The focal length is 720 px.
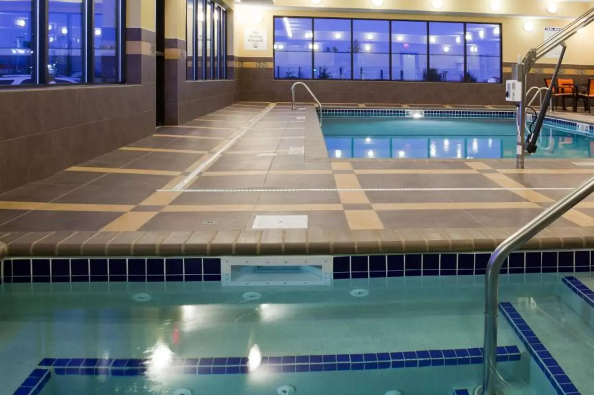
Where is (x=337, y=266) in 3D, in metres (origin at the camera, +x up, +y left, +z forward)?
(-0.27, -0.16, 2.83)

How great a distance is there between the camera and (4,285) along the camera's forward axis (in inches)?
111

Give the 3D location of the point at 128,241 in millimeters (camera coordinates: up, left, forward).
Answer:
(-172, 651, 2874)

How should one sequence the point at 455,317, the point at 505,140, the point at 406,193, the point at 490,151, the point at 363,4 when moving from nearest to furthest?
the point at 455,317
the point at 406,193
the point at 490,151
the point at 505,140
the point at 363,4

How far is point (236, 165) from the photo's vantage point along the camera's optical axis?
5.37 metres

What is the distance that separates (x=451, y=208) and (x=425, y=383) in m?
1.69

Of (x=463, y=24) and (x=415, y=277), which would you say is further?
(x=463, y=24)

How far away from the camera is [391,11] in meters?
14.9

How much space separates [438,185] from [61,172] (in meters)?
2.59

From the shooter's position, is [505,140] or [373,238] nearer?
[373,238]

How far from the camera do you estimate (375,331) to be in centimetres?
242

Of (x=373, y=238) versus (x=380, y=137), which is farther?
(x=380, y=137)

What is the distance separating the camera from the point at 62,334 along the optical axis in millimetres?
2421

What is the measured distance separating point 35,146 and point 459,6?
1187cm

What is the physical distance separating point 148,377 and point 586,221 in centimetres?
211

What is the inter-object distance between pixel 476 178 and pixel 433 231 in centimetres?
184

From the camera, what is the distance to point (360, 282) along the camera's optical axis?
9.27 feet

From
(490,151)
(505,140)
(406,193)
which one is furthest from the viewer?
(505,140)

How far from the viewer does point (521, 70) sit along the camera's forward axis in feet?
16.6

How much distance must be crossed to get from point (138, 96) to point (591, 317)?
5558mm

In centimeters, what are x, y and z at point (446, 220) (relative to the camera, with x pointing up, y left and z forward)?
(-11, -69, 328)

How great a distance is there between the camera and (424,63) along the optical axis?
16802 mm

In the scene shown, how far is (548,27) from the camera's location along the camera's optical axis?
16.2 m
